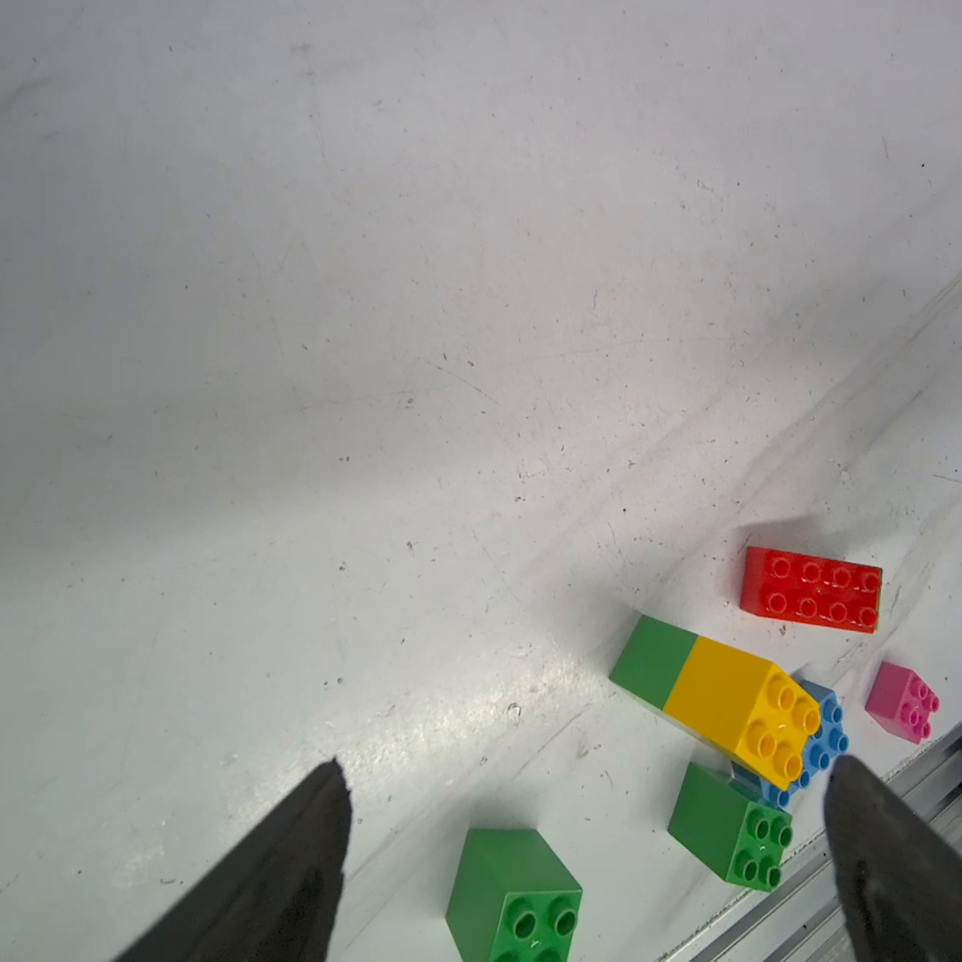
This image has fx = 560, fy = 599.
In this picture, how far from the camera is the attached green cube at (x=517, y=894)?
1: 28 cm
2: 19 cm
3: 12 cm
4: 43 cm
2
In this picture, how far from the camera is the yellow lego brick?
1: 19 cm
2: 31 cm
1
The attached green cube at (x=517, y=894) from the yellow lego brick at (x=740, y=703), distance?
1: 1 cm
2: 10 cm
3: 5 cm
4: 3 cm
2
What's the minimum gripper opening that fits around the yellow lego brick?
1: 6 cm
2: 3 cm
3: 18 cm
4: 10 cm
2
